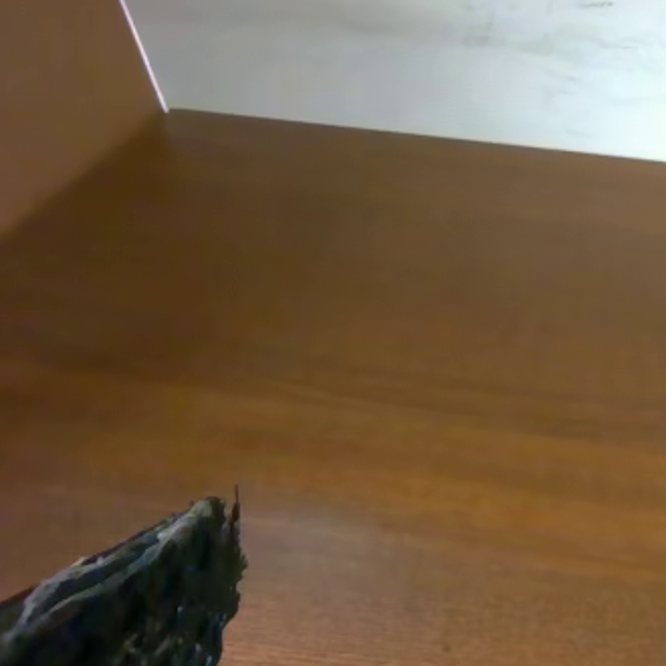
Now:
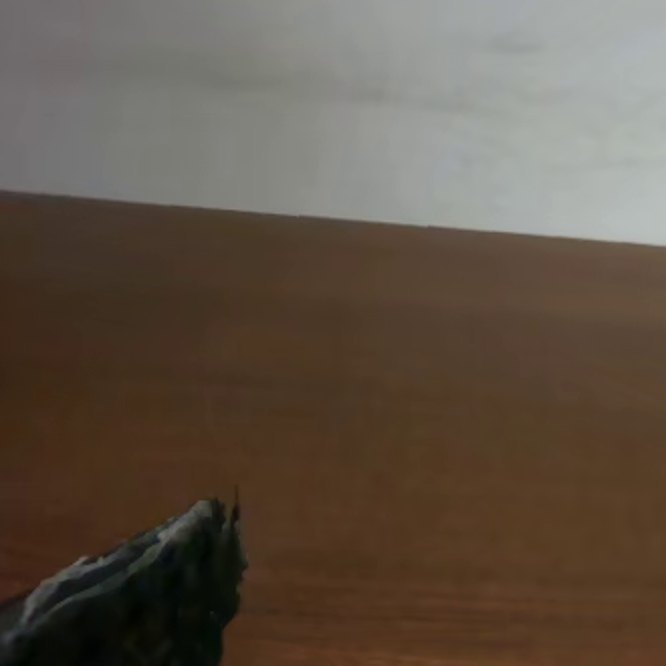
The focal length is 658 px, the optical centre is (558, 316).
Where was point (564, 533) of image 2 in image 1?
[620, 378]
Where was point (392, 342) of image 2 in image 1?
[502, 245]
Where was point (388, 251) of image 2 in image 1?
[491, 168]
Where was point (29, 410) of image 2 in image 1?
[280, 288]
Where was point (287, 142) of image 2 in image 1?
[411, 76]
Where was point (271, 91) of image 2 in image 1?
[400, 37]
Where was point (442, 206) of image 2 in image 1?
[531, 129]
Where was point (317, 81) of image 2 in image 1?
[437, 29]
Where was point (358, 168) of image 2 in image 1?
[466, 98]
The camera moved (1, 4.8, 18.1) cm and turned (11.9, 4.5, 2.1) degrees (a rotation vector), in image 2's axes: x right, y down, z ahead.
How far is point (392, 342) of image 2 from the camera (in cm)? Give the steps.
In image 1: (502, 245)
Lens distortion: small
Corrected for the turn = (502, 245) rotated by (-11.9, -4.5, -2.1) degrees = (449, 385)
Parallax in x = 449 - 392 = 57 px
Pixels from centre = 449 - 558 = -109 px
Depth = (focal length * move right - pixels from centre * move ahead) / parallax = (658 * 1 - (-109) * 18.1) / 57 = (658 - (-1972.9)) / 57 = 2630.9 / 57 = 46.2 cm
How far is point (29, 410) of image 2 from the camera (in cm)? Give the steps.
In image 1: (280, 288)
Lens distortion: too large to triangulate
Depth by eye ~ 36.1 cm
